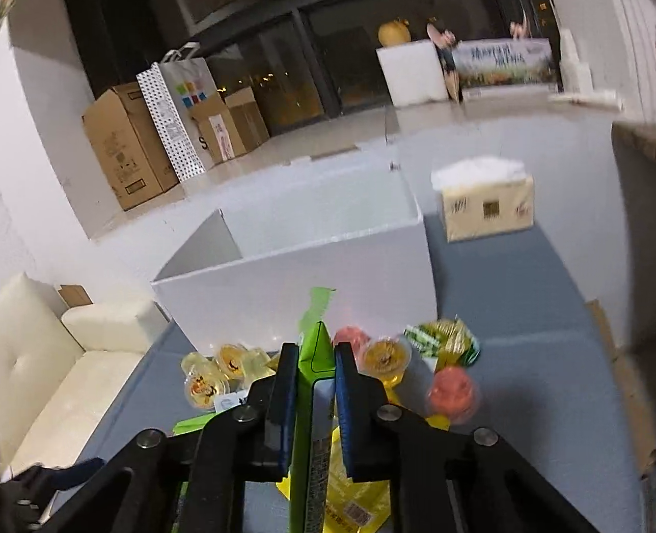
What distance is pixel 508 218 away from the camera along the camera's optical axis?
37.0cm

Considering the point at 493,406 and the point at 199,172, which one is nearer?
the point at 493,406

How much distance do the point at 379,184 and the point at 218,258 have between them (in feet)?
0.844

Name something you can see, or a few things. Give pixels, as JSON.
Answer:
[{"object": "white bin", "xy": [319, 287]}]

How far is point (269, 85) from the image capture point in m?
0.970

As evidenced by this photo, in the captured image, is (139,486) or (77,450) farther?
(77,450)

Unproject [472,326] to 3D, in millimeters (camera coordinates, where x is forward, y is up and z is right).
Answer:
(281, -58, 143)

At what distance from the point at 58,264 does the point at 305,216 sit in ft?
3.659

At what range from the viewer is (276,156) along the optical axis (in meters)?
0.664

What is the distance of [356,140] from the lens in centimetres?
54.9

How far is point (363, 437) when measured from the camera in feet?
0.224

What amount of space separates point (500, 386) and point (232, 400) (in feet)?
0.799

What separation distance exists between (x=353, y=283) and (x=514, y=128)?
422 millimetres

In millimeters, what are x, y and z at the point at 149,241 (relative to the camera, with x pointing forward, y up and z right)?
(724, 67, -466)

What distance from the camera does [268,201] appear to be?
0.456m

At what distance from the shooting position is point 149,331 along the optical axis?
821 mm

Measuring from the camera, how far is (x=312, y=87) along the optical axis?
0.953m
